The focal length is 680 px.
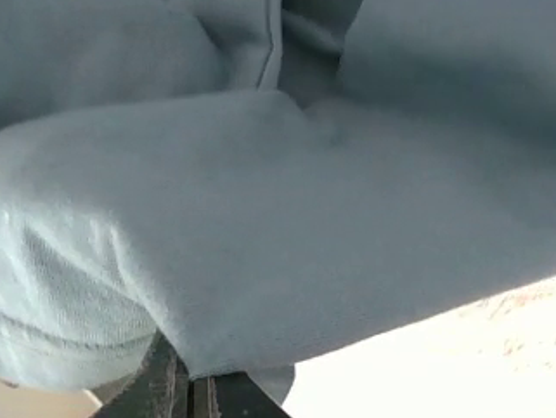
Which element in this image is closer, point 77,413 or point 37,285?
point 37,285

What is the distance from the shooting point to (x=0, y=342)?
0.16 m

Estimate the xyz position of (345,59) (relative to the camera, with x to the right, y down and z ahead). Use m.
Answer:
(0.022, -0.049, 0.231)

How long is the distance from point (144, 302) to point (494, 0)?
0.14 metres

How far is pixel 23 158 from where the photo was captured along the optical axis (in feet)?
0.49

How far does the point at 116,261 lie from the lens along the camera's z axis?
128 millimetres

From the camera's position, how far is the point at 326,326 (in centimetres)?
12.8

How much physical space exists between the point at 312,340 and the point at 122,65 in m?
0.12

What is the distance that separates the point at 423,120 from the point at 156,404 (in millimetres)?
152

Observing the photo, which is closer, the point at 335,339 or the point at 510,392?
the point at 335,339

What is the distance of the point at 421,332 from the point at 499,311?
3.9cm

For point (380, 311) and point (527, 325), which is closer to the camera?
point (380, 311)

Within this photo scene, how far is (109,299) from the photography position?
0.14 meters

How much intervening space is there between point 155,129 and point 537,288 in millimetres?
148

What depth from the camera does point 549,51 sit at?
19.4cm

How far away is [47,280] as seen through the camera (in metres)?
0.14

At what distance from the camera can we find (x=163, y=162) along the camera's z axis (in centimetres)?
15.4

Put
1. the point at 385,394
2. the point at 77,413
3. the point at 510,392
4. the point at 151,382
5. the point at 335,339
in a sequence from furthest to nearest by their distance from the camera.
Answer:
the point at 77,413 > the point at 385,394 > the point at 510,392 > the point at 335,339 > the point at 151,382

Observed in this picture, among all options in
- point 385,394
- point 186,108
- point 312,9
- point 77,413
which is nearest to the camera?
point 186,108

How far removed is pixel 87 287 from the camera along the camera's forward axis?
138 millimetres

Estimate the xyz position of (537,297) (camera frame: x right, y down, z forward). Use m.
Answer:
(0.089, 0.031, 0.242)

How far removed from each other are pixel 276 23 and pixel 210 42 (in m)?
0.02

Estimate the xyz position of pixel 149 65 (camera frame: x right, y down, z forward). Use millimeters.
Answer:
(-40, -44, 208)
